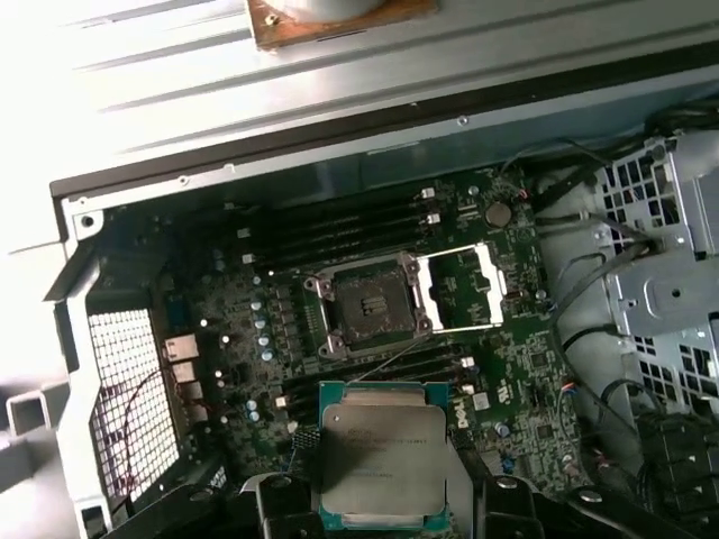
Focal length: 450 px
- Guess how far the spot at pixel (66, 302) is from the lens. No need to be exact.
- Approximately 23 cm
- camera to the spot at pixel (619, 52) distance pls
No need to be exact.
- Approximately 38 cm
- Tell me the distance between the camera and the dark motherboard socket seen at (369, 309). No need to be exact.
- Approximately 36 cm
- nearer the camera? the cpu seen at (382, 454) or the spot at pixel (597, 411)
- The cpu seen at (382, 454)
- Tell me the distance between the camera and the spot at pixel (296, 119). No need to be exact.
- Approximately 39 cm
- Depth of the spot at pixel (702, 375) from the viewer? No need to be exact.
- Approximately 30 cm
